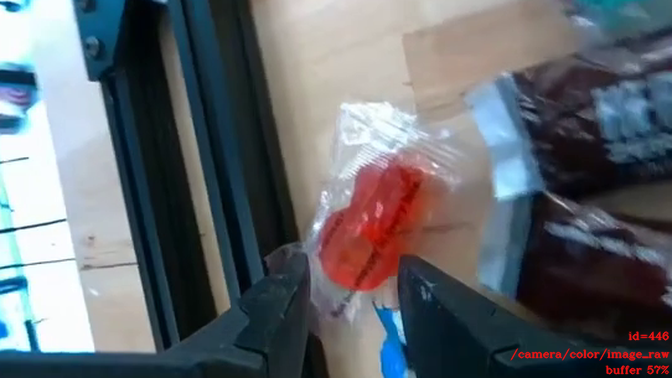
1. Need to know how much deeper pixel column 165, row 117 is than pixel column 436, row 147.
approx. 5.8cm
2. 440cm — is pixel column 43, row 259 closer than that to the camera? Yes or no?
yes
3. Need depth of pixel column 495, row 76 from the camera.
approx. 10.3cm
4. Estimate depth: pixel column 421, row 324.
approx. 8.6cm
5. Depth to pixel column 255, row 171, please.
approx. 13.3cm
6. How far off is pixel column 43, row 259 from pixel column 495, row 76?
approx. 277.8cm
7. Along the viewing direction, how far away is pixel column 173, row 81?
approx. 17.1cm
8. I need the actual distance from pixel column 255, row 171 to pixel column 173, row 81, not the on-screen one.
approx. 7.0cm
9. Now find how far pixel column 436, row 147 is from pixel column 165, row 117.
approx. 11.8cm
